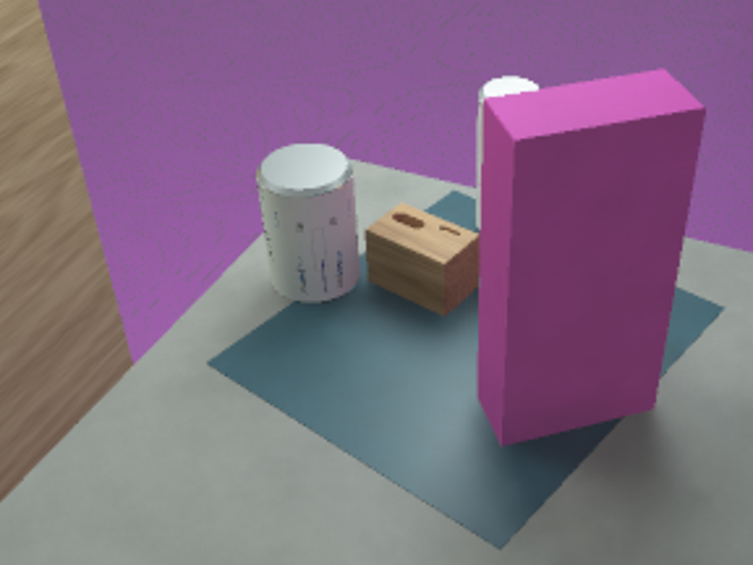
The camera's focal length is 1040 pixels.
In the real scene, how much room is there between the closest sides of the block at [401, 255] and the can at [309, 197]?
about 7 millimetres
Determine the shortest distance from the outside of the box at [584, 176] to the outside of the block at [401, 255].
about 94 millimetres
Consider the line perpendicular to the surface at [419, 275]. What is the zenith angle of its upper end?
about 90°
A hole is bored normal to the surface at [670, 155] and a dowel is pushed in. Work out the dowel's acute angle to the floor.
about 0°
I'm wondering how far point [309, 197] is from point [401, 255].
about 91 millimetres
